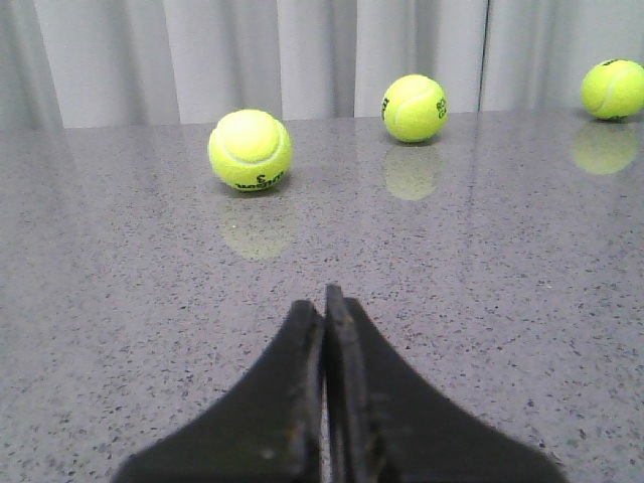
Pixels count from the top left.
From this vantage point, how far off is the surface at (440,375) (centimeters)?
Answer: The surface at (440,375) sits about 21.7cm away.
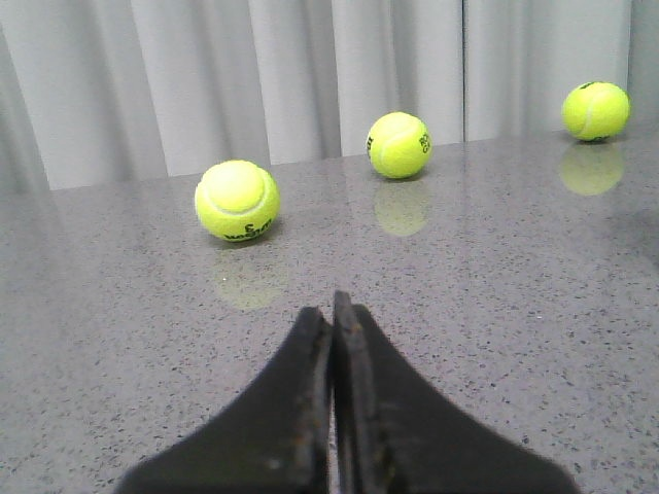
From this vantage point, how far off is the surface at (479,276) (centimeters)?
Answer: The surface at (479,276) sits about 33.0cm away.
